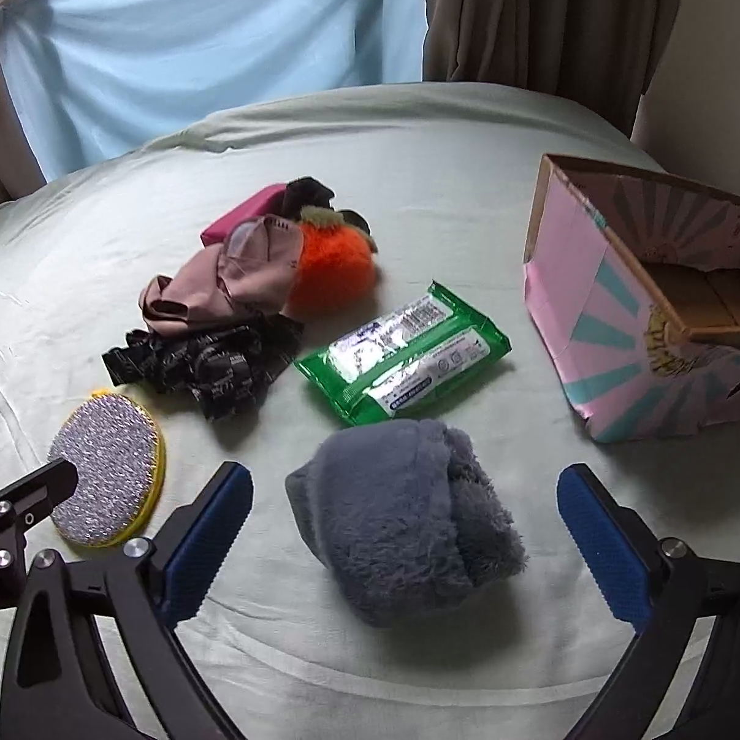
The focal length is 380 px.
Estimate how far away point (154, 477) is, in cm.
18.0
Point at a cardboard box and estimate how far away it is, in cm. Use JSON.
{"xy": [638, 343], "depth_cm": 15.3}
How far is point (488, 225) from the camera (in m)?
0.338
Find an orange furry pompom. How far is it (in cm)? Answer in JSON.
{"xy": [335, 273], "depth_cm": 24.0}
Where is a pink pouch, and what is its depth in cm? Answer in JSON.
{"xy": [267, 202], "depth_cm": 28.9}
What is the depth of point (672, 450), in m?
0.193
